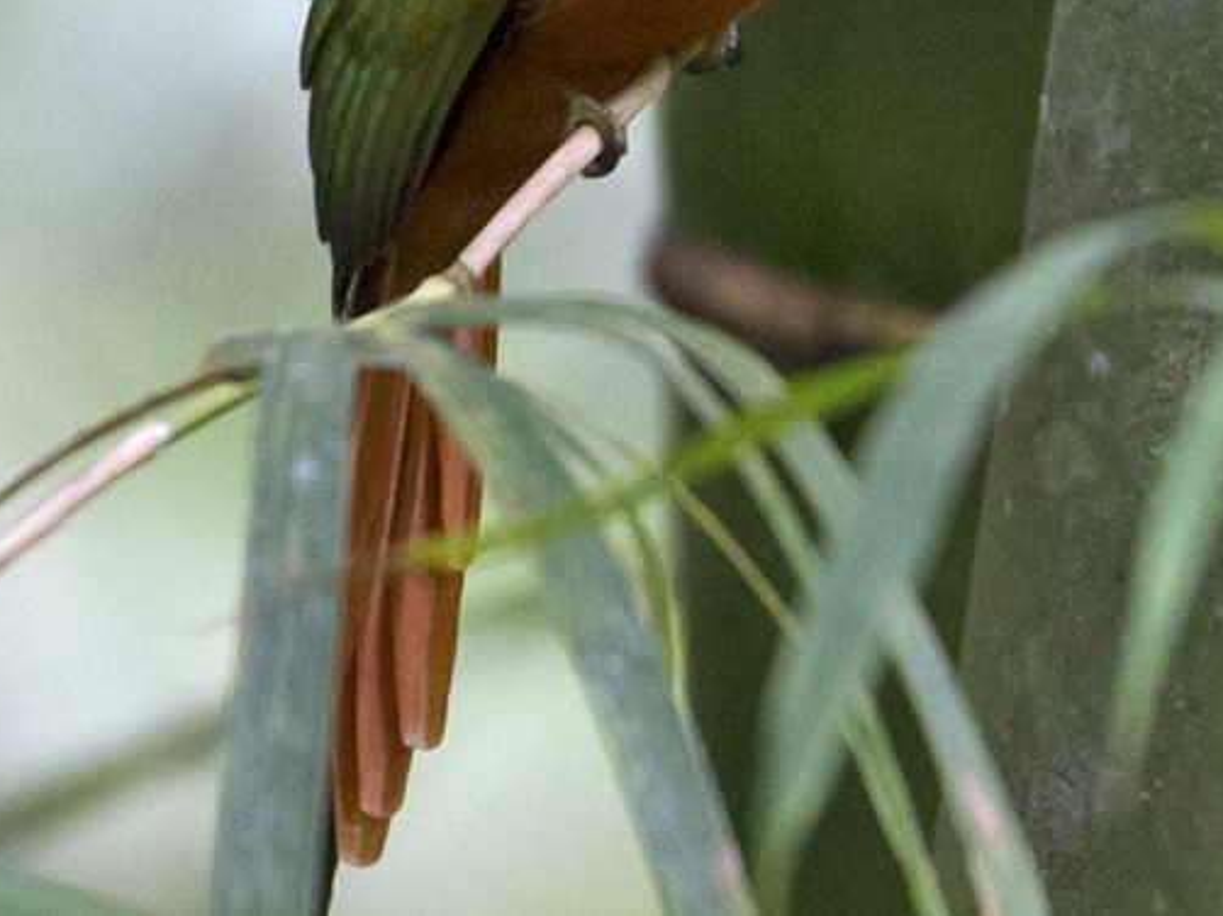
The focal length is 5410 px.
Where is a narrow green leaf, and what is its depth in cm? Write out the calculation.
Pixel: (912, 517)
Opposite edges: (758, 861), (1092, 225)
Size in the image = sqrt((1092 - 758)^2 + (861 - 225)^2) = 718 px
Physical size ≈ 8.9 cm
Distance = focal length * physical size / size in the image = 5410 * 8.9 / 718 = 67.1 cm
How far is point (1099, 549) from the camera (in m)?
1.004
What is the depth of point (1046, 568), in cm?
101.3
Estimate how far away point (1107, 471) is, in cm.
101.0
